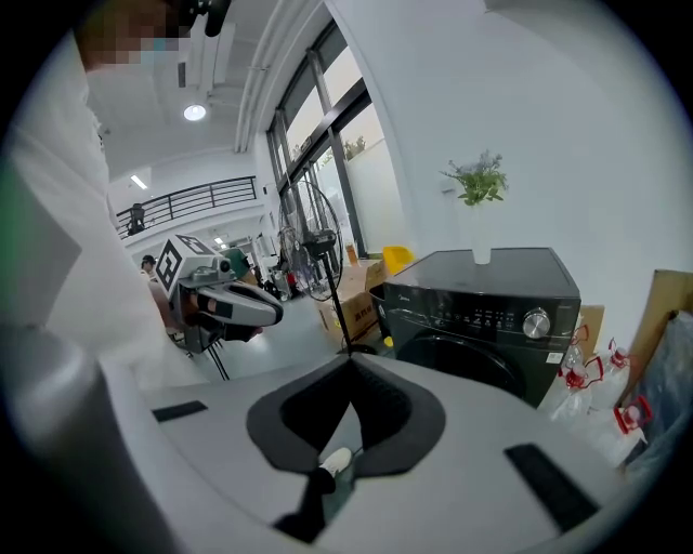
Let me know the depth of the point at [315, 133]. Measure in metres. ~1.86m
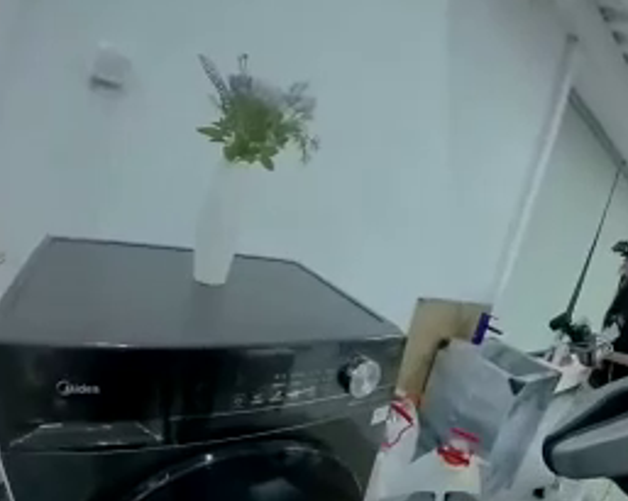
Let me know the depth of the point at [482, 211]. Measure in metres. ~1.75m
